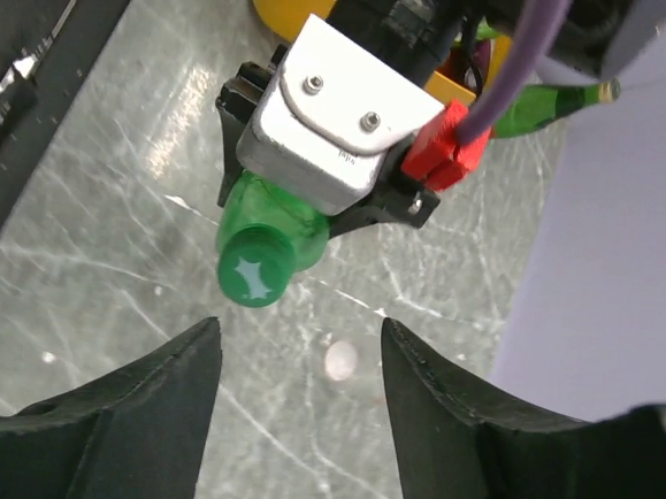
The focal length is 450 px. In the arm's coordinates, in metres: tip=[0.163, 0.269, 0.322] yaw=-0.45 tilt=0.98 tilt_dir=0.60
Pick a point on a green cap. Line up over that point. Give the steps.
Green cap: at (257, 265)
Where the gripper would land: (237, 311)
Offset right in the image ≈ 0.005 m
Offset up in the image ≈ 0.019 m
Image right, in the arm's axes = (cos(yaw), sin(yaw)) = (cos(-0.45), sin(-0.45)) = (0.900, -0.435)
Image up, in the arm's axes = (-sin(yaw), cos(yaw)) = (0.435, 0.900)
Move = offset right · image right + offset up · image up = 0.005 · (0.900, -0.435) + 0.019 · (0.435, 0.900) = (0.013, 0.015) m
New position = tip + move = (0.163, 0.269) + (0.013, 0.015) = (0.176, 0.284) m
Distance to move = √(0.013² + 0.015²) = 0.01985 m
Lined up before moving (within 0.02 m)? 0.01985 < 0.02, so yes
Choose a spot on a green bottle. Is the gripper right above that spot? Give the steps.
Green bottle: at (273, 235)
Where the gripper would land: (237, 311)
Offset right in the image ≈ 0.019 m
Offset up in the image ≈ 0.031 m
Image right, in the arm's axes = (cos(yaw), sin(yaw)) = (cos(-0.45), sin(-0.45)) = (0.900, -0.435)
Image up, in the arm's axes = (-sin(yaw), cos(yaw)) = (0.435, 0.900)
Move = offset right · image right + offset up · image up = 0.019 · (0.900, -0.435) + 0.031 · (0.435, 0.900) = (0.031, 0.020) m
New position = tip + move = (0.163, 0.269) + (0.031, 0.020) = (0.194, 0.289) m
Distance to move = √(0.031² + 0.020²) = 0.037 m
Lined up (within 0.02 m)? 0.037 ≥ 0.02, so no
